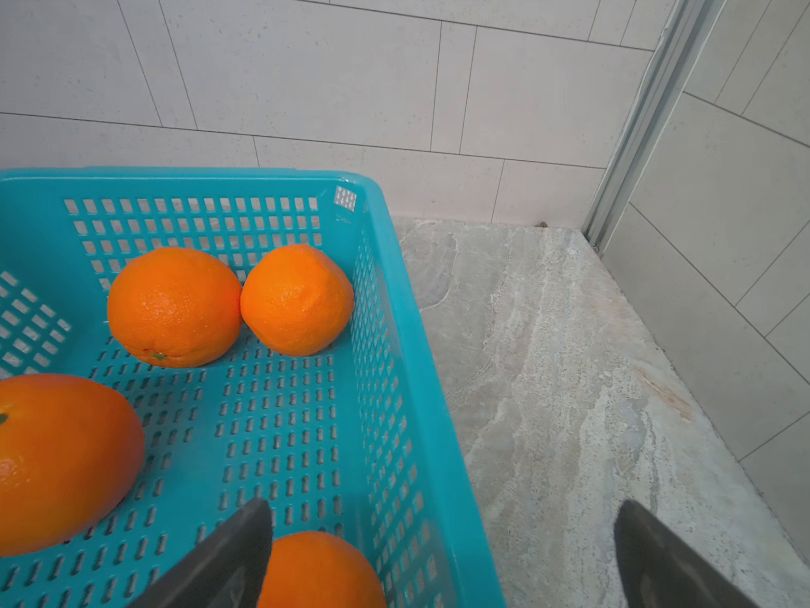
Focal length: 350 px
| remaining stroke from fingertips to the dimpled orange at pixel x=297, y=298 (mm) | 145 |
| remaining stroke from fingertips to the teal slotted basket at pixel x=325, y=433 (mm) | 109 |
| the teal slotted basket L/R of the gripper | left |
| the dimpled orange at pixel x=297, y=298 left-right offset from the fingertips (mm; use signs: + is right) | -95 |
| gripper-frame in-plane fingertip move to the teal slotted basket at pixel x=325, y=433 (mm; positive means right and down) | [-77, 80] |
